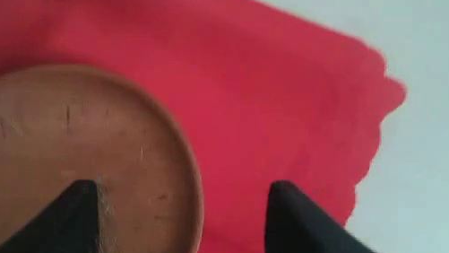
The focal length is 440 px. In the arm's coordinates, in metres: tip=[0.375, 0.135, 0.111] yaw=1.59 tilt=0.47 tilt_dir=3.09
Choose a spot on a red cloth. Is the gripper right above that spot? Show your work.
Red cloth: pixel (275, 96)
Going straight down, the gripper lands at: (170, 177)
Offset right in the picture ~ 0.058 m
Offset up in the picture ~ 0.046 m
Picture right, in the arm's axes = (cos(yaw), sin(yaw)) = (cos(1.59), sin(1.59)) = (-0.019, 1.000)
Picture up, in the arm's axes = (-sin(yaw), cos(yaw)) = (-1.000, -0.019)
Move = offset right * picture right + offset up * picture up = 0.058 * (-0.019, 1.000) + 0.046 * (-1.000, -0.019) = (-0.047, 0.057) m
New position = tip + move = (0.375, 0.135) + (-0.047, 0.057) = (0.328, 0.192) m
Distance to move = sqrt((-0.047)**2 + 0.057**2) = 0.074 m
Lined up (within 0.02 m)? 0.074 >= 0.02, so no
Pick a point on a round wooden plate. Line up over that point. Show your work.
Round wooden plate: pixel (44, 127)
Going straight down, the gripper lands at: (170, 177)
Offset right in the picture ~ -0.069 m
Offset up in the picture ~ 0.026 m
Picture right, in the arm's axes = (cos(yaw), sin(yaw)) = (cos(1.59), sin(1.59)) = (-0.019, 1.000)
Picture up, in the arm's axes = (-sin(yaw), cos(yaw)) = (-1.000, -0.019)
Move = offset right * picture right + offset up * picture up = -0.069 * (-0.019, 1.000) + 0.026 * (-1.000, -0.019) = (-0.025, -0.069) m
New position = tip + move = (0.375, 0.135) + (-0.025, -0.069) = (0.350, 0.066) m
Distance to move = sqrt((-0.025)**2 + (-0.069)**2) = 0.073 m
Lined up already (within 0.02 m)? 0.073 >= 0.02, so no
